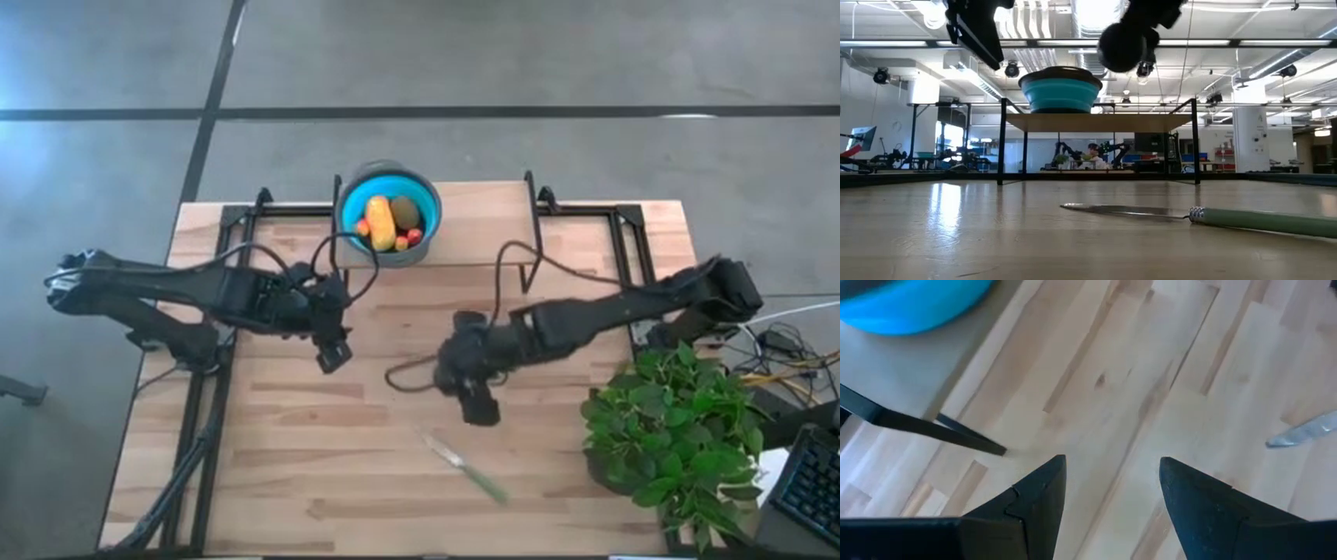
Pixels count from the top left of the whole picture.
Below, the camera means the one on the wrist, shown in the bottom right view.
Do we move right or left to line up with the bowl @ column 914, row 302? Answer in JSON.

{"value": "left"}

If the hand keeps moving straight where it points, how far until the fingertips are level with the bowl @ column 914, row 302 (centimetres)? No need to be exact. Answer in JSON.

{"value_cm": 6}

